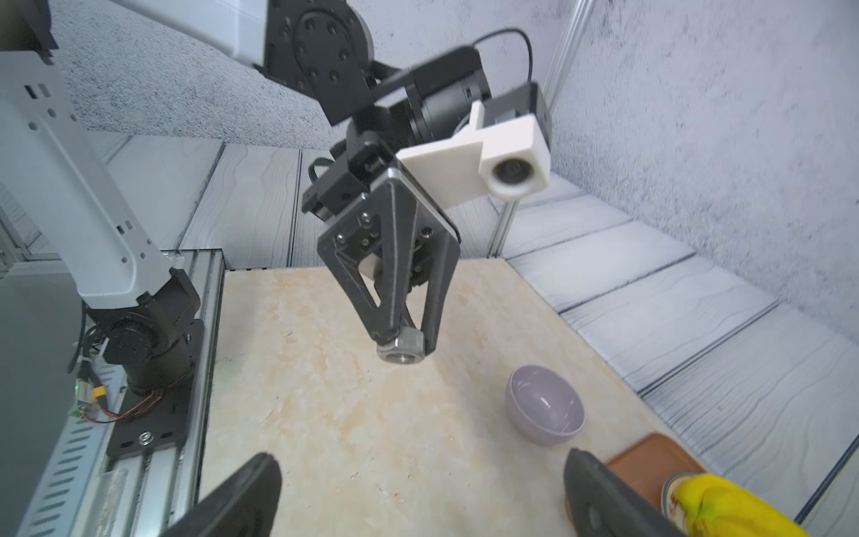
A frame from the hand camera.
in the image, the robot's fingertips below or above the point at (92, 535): Above.
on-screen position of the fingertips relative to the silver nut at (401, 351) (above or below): Below.
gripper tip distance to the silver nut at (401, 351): 62 millimeters.
